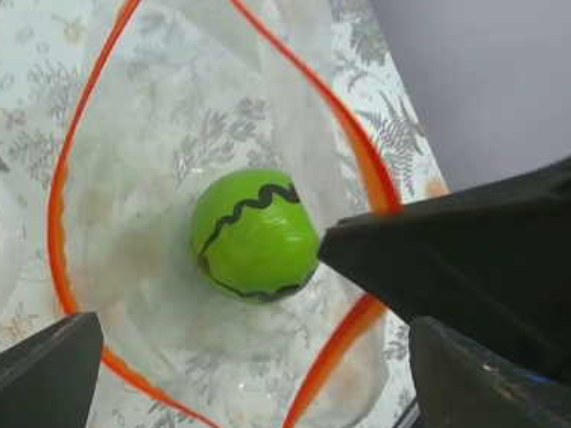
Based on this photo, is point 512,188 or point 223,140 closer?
point 512,188

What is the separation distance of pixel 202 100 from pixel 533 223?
0.957 ft

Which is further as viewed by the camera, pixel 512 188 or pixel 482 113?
pixel 482 113

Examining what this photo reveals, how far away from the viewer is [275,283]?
336mm

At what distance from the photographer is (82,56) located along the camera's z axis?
36.1 centimetres

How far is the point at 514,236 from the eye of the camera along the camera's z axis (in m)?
0.169

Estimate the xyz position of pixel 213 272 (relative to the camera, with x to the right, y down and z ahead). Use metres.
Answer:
(-0.042, 0.034, 0.346)

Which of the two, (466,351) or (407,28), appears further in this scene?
(407,28)

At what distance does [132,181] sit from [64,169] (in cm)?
4.5

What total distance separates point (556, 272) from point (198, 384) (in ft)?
0.869

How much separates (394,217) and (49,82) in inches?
9.63

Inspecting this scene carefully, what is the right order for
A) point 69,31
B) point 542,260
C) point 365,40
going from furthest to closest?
point 365,40 → point 69,31 → point 542,260

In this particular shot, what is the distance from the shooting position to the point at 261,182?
34.0 cm

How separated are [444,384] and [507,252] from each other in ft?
0.207

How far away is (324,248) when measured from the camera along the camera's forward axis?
203mm

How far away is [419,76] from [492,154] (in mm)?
103

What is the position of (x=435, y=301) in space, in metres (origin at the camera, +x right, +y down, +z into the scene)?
(0.047, 0.027, 0.187)

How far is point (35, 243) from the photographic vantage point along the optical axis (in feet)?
1.059

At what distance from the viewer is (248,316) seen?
412 millimetres

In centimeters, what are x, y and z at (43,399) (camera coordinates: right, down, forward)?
(-4.6, 3.5, 10.7)

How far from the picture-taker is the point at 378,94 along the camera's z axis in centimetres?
54.8

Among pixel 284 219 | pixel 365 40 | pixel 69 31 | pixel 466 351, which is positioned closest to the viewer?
pixel 466 351

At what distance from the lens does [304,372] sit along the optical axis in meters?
0.437
